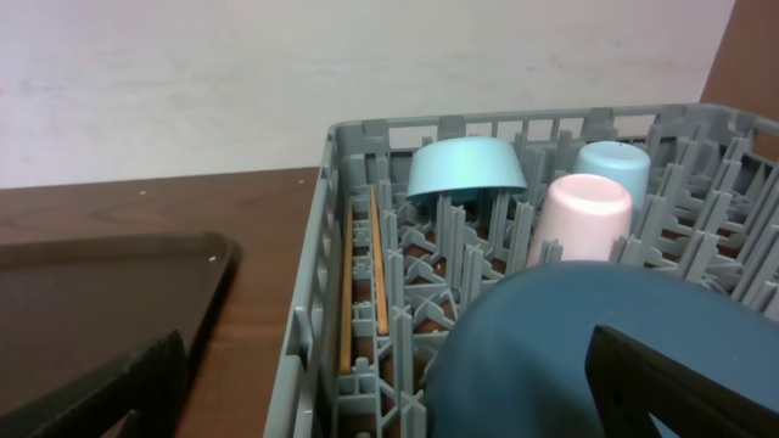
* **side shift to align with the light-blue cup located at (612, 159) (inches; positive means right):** 7.4
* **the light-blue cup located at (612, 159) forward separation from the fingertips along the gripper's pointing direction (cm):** 24.9
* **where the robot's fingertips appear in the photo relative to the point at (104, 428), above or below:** above
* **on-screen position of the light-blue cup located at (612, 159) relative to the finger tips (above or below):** above
